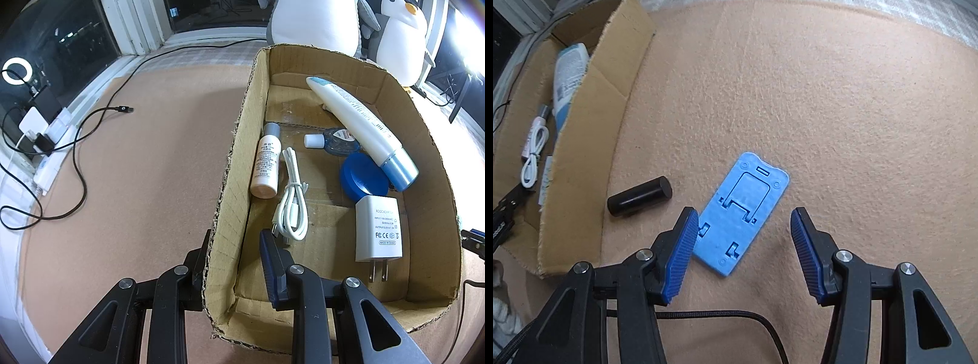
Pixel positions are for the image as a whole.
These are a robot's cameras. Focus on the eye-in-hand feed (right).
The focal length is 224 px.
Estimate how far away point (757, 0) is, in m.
0.205
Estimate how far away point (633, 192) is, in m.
0.143
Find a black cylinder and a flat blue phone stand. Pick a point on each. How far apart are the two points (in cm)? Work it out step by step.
Black cylinder: pixel (639, 197), depth ≈ 14.1 cm
Flat blue phone stand: pixel (743, 218), depth ≈ 13.5 cm
Offset across the image ≈ 7.2 cm
Depth offset = 14.1 - 13.5 = 0.6 cm
Total distance = √(offset across the image² + depth offset²) = √(7.2² + 0.6²) = 7.2 cm
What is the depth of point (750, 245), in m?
0.134
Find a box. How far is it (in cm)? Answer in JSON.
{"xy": [597, 127], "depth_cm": 14.3}
